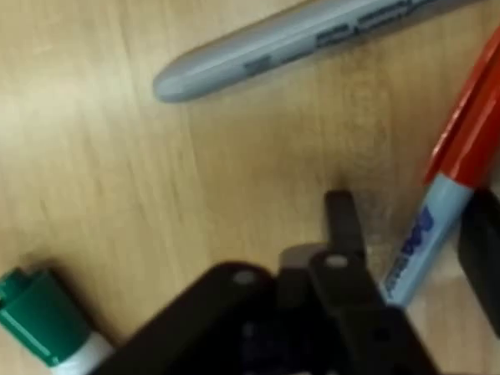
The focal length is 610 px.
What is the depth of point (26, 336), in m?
0.166
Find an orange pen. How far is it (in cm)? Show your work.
Location: (471, 154)
Endpoints: (447, 124), (498, 150)
Size in pixels = √((498 - 447)² + (150 - 124)²) = 57 px
Physical size ≈ 1.4 cm
Distance from the camera = focal length × physical size / size in pixels = 610 × 1.4 / 57 = 15.0 cm
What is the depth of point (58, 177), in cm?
16.8
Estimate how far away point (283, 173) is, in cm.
16.4
